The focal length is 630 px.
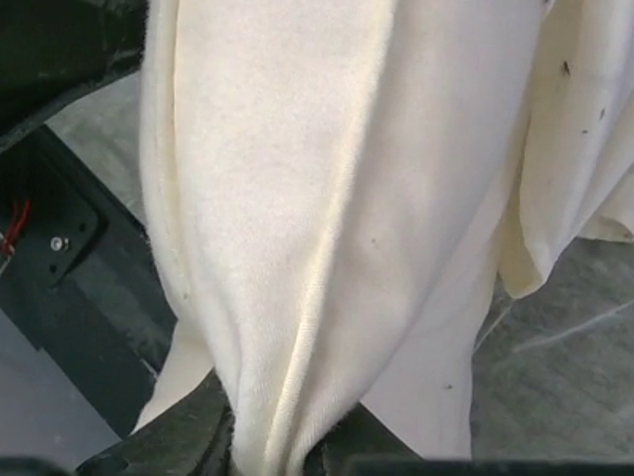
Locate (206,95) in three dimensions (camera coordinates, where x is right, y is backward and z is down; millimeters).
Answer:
(-18, -101, -23)

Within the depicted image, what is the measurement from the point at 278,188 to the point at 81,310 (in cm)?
39.8

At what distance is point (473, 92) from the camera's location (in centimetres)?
10.8

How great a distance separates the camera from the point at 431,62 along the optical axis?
102 mm

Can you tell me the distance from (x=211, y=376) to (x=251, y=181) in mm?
36

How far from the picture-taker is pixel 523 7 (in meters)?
0.12

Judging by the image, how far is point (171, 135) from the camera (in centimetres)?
10.4

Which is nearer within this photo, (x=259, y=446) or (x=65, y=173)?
(x=259, y=446)

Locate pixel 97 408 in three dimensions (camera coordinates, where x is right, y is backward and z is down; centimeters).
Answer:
(-15.9, -43.9, 12.3)

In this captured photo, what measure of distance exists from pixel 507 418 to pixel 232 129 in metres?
0.30

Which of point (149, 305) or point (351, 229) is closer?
point (351, 229)

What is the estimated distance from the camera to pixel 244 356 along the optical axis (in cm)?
8.9

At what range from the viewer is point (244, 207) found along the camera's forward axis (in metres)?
0.10

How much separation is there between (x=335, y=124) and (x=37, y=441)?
45.3cm

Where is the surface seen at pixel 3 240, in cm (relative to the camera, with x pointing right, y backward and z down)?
(-23.9, -46.9, 0.2)

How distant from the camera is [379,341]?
9.6 cm

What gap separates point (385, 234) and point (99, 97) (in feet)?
1.36

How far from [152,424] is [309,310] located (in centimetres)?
2.8

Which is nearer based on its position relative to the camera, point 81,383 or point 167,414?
point 167,414

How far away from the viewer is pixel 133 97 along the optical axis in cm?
45.1

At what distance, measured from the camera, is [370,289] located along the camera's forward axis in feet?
0.32
